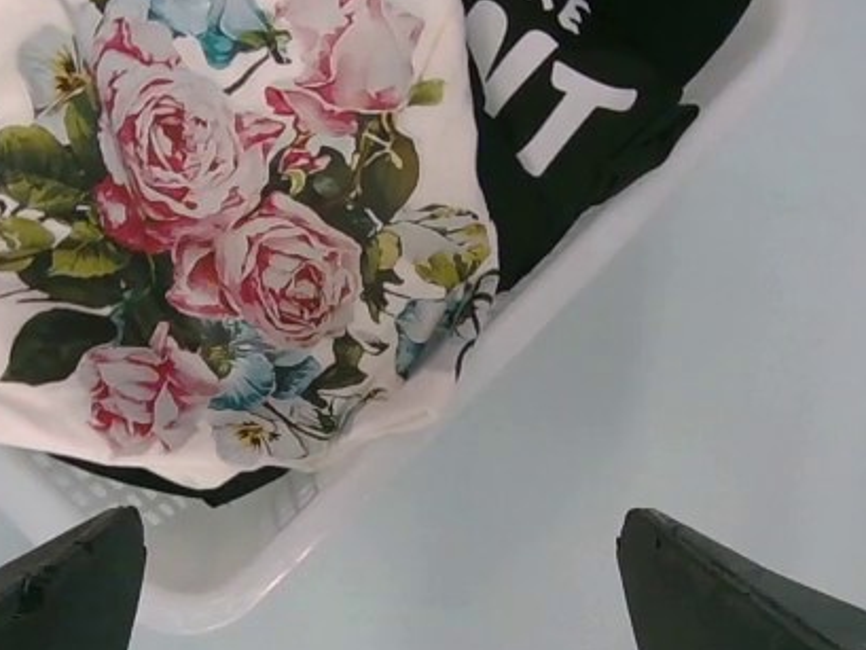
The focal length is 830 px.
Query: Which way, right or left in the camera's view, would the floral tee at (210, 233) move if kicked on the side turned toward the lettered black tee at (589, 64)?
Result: left
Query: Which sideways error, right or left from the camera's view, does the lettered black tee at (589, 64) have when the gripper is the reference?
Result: right
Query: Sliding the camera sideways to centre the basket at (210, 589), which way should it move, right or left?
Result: left
